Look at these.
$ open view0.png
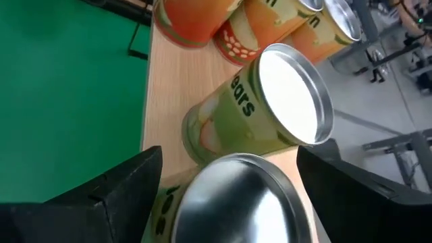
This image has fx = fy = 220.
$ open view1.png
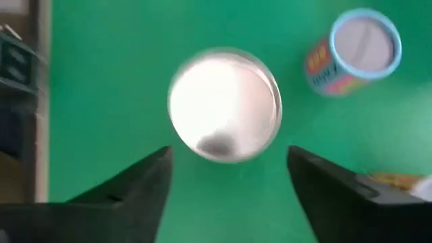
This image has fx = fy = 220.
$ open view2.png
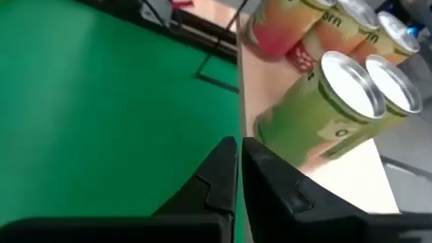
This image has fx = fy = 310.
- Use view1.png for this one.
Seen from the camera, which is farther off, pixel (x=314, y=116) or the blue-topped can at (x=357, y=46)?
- Pixel (x=314, y=116)
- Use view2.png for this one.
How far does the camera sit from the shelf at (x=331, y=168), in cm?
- Roughly 33.2 cm
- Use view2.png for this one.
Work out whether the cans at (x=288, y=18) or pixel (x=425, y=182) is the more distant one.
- Pixel (x=425, y=182)
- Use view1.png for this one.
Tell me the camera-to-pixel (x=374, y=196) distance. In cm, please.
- Roughly 6.2 cm
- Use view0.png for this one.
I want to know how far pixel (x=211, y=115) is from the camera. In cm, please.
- Roughly 16.0 cm
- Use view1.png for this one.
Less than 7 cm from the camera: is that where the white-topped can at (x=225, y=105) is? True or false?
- False
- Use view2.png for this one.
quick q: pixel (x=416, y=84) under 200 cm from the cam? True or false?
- False
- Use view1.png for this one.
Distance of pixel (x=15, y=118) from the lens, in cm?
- Roughly 22.0 cm
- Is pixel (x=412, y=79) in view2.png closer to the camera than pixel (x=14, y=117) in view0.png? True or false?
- False
